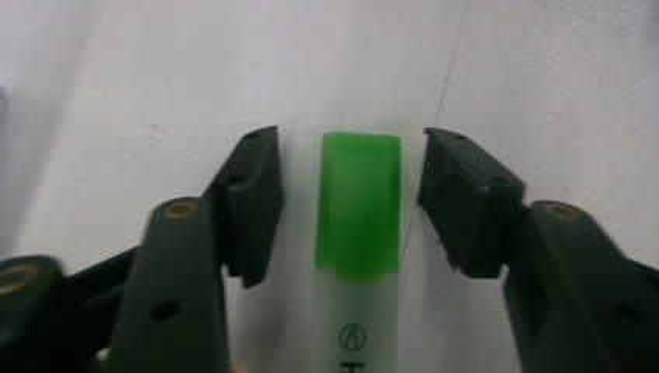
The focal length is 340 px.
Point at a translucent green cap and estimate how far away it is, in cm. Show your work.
Pixel: (359, 168)
Opposite edges: (356, 280), (360, 134)
Apparent size = sqrt((360 - 356)^2 + (280 - 134)^2) = 146 px
True size ≈ 4.0 cm
Depth = focal length * true size / apparent size = 340 * 4.0 / 146 = 9.3 cm
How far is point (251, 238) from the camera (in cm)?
7.4
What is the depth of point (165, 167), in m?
0.10
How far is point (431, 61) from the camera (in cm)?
11.2
